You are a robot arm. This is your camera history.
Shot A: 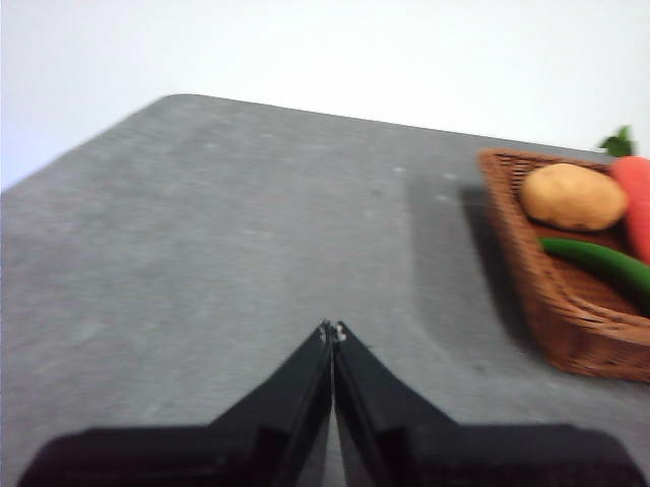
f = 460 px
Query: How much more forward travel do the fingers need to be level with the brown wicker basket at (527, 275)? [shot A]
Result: 16 centimetres
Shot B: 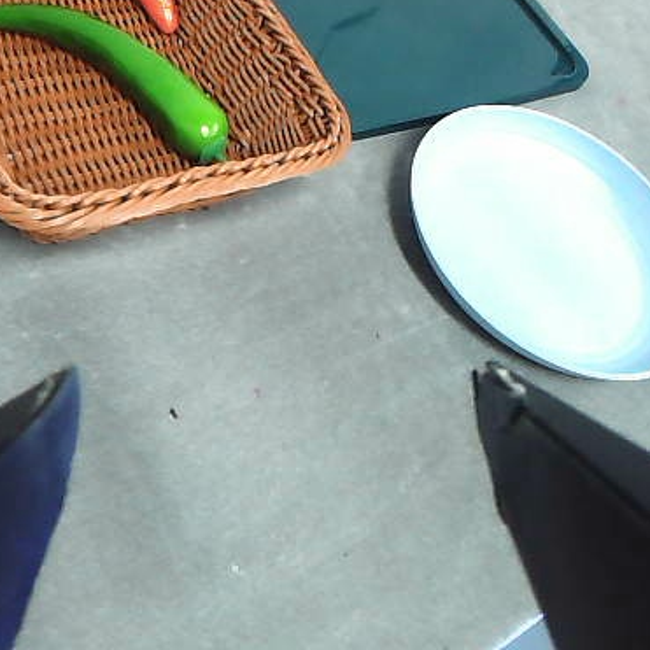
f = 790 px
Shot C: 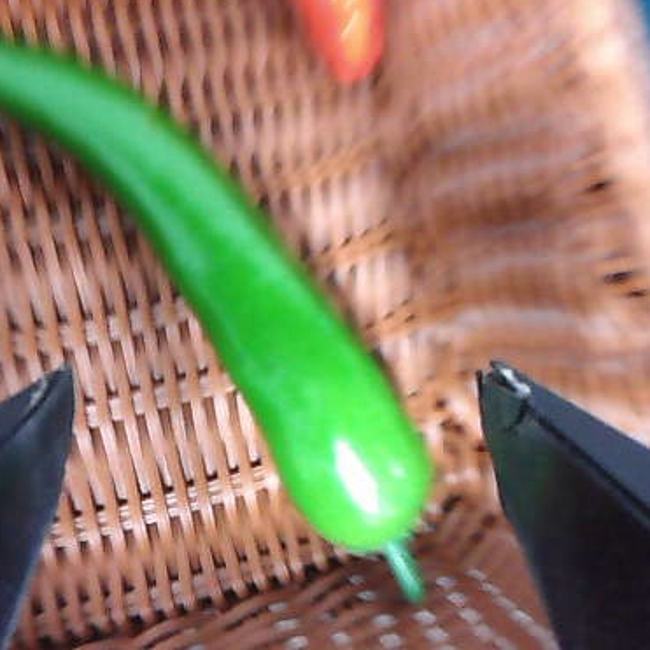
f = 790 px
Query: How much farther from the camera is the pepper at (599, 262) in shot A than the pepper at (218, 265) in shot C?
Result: 22 centimetres
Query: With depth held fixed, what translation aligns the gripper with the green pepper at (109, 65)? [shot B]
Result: Left by 9 centimetres, up by 0 centimetres
